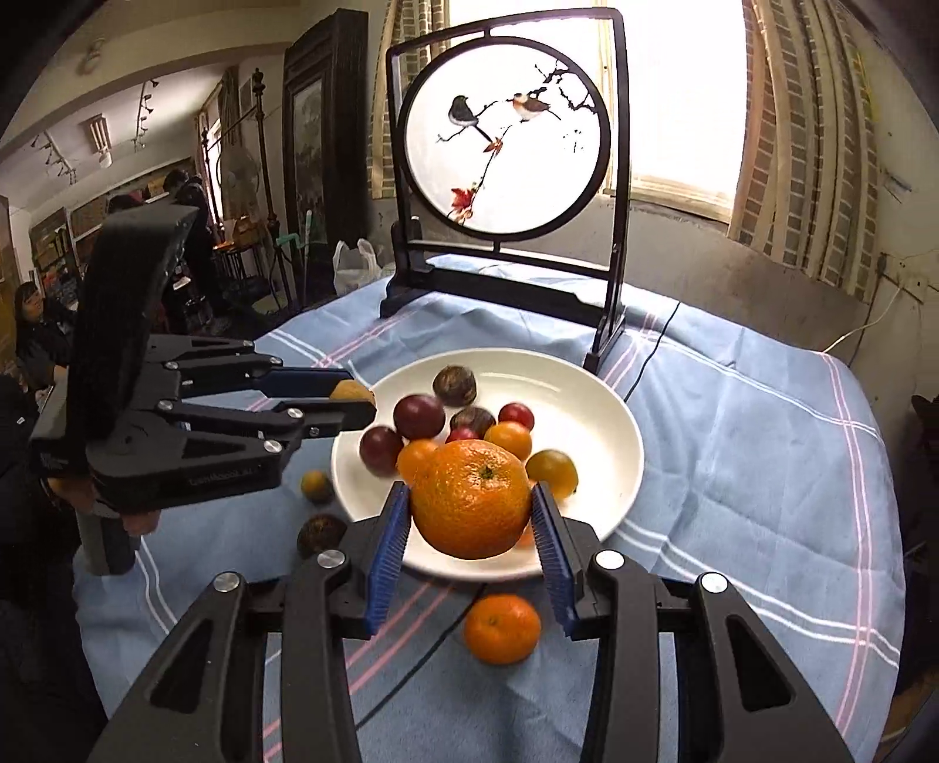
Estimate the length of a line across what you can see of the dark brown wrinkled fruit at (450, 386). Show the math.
Real span ≈ 4.3 cm
Endpoints: (432, 386), (476, 386)
Apparent span = 476 - 432 = 44 px
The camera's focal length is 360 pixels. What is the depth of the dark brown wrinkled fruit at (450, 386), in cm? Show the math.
Depth = focal length · real span / apparent span = 360 · 4.3 / 44 = 35.2 cm
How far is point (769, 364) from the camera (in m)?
0.41
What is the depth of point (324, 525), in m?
0.24
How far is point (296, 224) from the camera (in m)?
1.64
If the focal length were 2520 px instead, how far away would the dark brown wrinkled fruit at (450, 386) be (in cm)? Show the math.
Depth = focal length · real span / apparent span = 2520 · 4.3 / 44 = 246.3 cm
